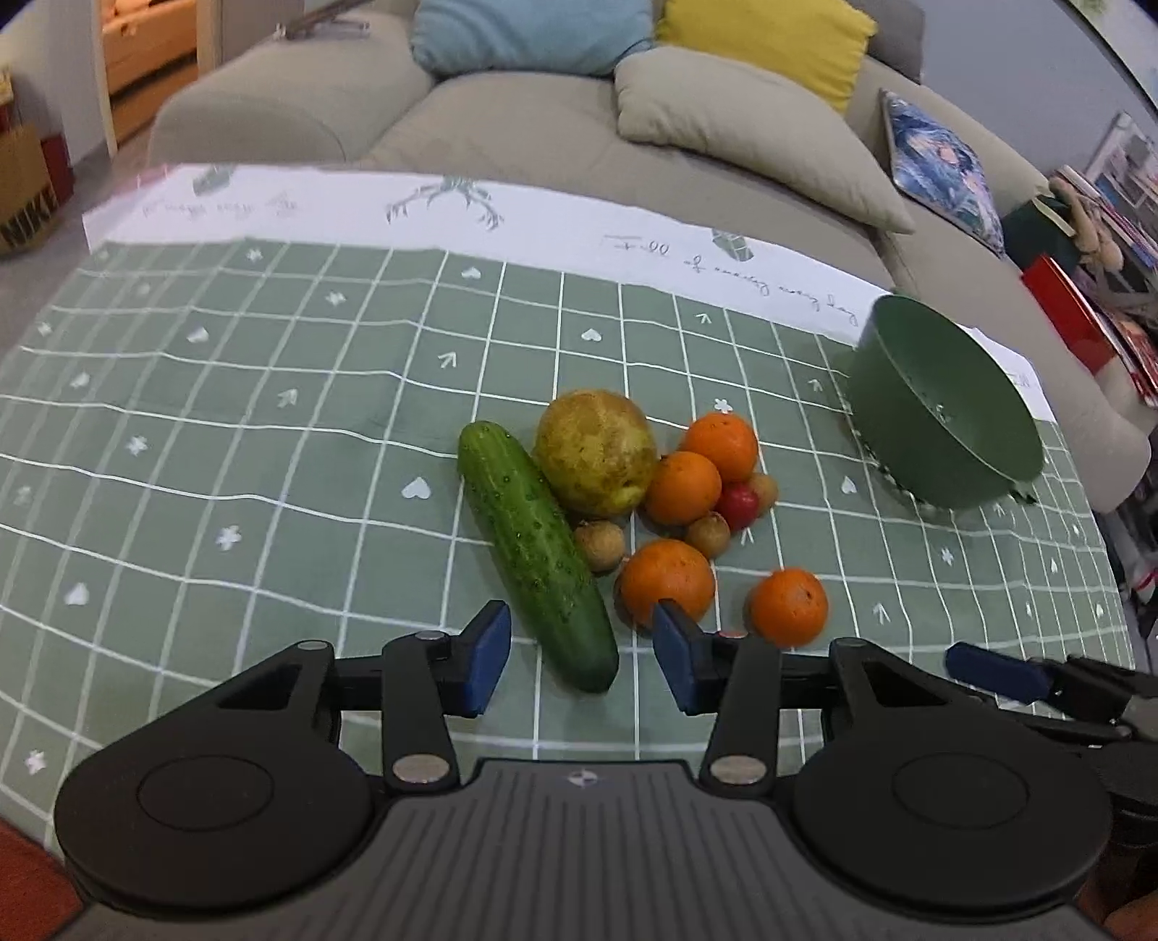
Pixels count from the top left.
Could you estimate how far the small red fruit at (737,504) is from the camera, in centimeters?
29.5 cm.
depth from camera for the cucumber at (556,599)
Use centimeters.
23.1 cm.
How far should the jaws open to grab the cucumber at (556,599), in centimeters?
3.7 cm.
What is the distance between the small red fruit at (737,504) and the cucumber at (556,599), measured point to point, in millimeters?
123 mm.
